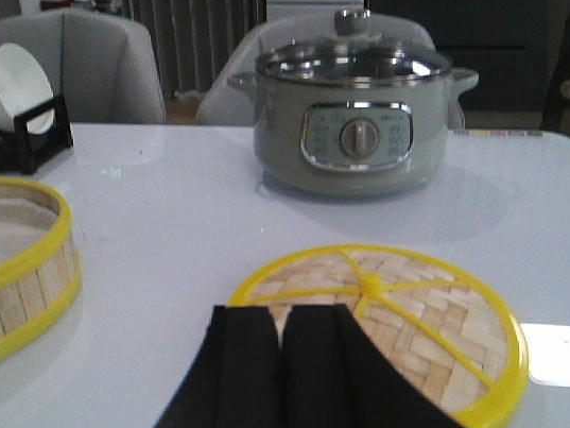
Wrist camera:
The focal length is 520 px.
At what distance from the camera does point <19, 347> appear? around 38.6 centimeters
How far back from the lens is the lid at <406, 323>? around 35.9 centimeters
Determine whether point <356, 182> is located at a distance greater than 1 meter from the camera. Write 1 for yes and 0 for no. 0
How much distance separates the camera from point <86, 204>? around 61.1 centimeters
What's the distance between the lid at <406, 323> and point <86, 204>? around 41.2 centimeters
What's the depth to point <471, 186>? around 65.4 centimeters
